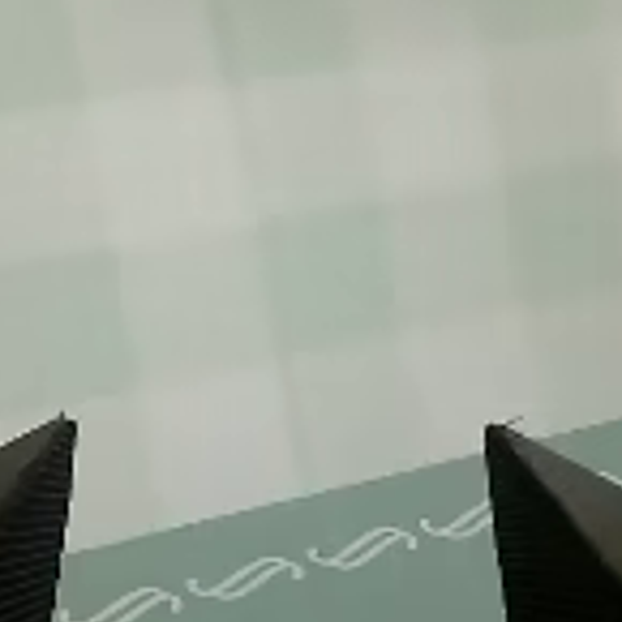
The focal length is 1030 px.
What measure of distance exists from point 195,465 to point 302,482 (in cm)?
3.1

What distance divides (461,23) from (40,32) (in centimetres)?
12.1

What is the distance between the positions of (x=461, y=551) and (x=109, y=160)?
0.151 m

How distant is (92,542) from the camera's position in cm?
27.5

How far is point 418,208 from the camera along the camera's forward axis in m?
0.301

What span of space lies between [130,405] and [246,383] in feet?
0.106

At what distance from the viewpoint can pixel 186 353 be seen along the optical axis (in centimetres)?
28.3

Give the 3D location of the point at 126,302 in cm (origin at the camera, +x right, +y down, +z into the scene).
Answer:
(-5.0, -0.2, 27.8)

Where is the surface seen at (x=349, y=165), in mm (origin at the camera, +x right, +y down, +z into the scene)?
(11, -42, 295)

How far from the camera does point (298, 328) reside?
0.291 metres

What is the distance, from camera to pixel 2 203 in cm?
27.0

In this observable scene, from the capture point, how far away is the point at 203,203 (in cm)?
28.4

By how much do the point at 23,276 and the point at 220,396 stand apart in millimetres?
62

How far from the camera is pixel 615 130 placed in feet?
1.042

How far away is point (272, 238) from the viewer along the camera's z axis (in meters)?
0.289

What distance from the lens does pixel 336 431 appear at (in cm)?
29.4

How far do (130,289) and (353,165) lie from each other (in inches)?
2.87

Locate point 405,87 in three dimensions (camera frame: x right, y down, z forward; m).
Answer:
(0.027, -0.065, 0.300)
